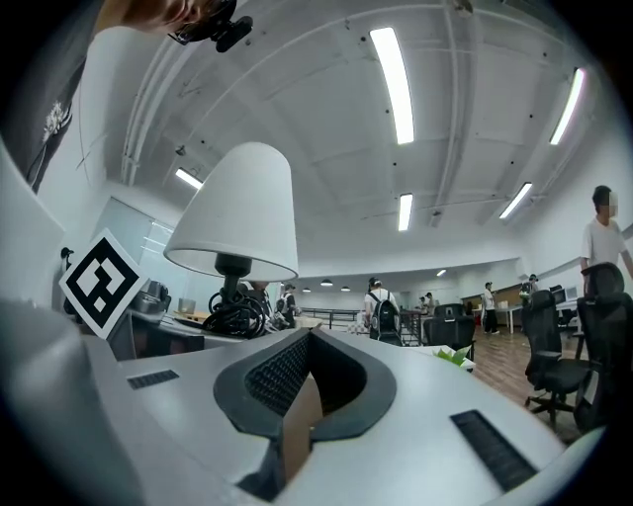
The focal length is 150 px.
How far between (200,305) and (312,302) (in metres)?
3.648

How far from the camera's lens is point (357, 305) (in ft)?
15.491

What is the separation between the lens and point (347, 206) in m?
3.775

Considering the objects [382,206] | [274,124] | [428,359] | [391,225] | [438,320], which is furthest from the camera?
[391,225]

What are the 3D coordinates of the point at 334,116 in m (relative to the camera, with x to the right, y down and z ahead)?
(0.292, -2.068, 1.785)

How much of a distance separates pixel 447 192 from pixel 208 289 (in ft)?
19.472

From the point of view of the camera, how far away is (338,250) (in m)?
4.964

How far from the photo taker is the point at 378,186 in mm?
3027

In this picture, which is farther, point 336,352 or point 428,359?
point 336,352

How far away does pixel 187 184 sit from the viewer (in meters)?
2.693

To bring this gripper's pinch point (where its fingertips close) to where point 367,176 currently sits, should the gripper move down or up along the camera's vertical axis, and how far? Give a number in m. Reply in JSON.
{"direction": "up", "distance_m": 1.651}

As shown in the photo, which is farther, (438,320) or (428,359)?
(438,320)

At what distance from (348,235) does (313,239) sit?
4.261 feet

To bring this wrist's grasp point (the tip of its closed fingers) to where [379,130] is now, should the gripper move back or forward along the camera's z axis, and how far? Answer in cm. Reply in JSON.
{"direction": "forward", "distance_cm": 179.6}

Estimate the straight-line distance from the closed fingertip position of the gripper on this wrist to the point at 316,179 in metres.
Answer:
3.386

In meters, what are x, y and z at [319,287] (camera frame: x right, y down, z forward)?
(0.168, 1.279, 5.495)

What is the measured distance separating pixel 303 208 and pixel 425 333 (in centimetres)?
376.8

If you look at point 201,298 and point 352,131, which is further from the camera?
point 201,298

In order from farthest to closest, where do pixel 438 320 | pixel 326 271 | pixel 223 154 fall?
pixel 326 271 > pixel 223 154 > pixel 438 320

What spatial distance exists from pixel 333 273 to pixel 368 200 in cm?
252.2

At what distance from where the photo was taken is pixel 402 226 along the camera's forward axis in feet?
9.786

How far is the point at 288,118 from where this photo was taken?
184.9 cm

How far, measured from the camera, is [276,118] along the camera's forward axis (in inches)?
72.60

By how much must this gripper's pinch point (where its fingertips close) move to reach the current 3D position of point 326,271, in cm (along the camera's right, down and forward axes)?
(39.0, 56.6, 487.6)

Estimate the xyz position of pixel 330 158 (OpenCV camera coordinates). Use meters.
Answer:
(0.290, -1.781, 2.543)

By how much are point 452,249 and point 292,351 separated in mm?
5339

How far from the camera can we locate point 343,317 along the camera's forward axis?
4682mm
